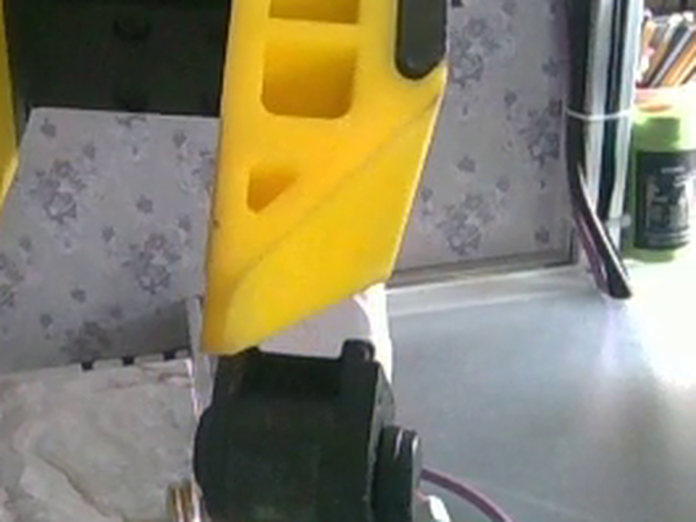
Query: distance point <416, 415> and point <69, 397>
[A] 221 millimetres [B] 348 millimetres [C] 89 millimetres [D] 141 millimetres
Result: A
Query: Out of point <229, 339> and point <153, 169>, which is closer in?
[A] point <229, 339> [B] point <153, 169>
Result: A
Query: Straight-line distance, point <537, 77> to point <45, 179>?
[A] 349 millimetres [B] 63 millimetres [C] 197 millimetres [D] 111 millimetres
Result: A
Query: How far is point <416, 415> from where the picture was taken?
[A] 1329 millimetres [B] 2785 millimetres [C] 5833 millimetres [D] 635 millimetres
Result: D
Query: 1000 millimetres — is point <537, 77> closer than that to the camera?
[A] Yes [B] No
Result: A
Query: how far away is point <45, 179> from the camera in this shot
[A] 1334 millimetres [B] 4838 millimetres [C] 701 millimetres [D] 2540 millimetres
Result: C
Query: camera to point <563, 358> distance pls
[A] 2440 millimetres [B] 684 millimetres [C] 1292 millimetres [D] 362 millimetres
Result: B
